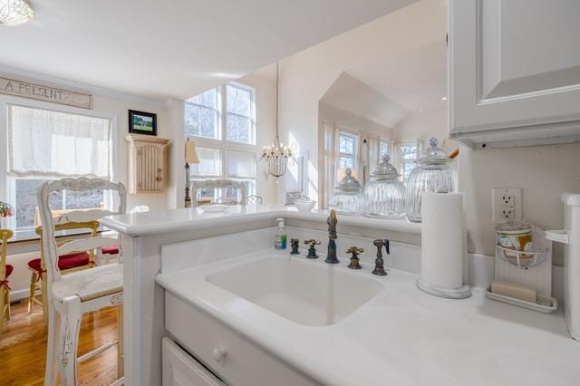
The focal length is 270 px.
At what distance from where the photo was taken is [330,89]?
4.91 metres

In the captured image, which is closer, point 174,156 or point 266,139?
point 174,156

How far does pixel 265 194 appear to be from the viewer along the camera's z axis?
5.88 meters

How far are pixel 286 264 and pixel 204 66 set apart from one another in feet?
8.55

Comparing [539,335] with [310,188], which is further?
[310,188]

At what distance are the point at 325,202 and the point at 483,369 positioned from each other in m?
4.88

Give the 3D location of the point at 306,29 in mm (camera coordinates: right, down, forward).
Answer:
(144, -1402, 2273)

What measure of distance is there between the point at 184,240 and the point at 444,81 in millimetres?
5516

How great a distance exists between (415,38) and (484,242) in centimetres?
412

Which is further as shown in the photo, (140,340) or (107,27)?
(107,27)

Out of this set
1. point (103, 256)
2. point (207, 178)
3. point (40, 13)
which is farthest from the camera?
point (207, 178)

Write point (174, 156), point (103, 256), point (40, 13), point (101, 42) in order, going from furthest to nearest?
1. point (174, 156)
2. point (103, 256)
3. point (101, 42)
4. point (40, 13)

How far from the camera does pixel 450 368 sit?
0.46 meters

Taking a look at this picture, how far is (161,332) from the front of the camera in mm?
976

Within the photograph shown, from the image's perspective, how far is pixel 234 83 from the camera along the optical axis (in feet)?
17.5

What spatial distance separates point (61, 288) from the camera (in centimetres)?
134

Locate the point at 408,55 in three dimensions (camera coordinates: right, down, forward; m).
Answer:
(1.84, -2.14, 4.13)

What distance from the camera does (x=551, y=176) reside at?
0.73m

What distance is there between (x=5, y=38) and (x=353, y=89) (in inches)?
191

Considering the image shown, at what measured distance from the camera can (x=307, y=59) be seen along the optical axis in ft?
17.2

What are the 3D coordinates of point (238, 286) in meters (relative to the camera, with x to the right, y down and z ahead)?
(-0.21, 0.39, 1.10)

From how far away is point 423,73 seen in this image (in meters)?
4.72

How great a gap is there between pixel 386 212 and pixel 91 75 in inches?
143
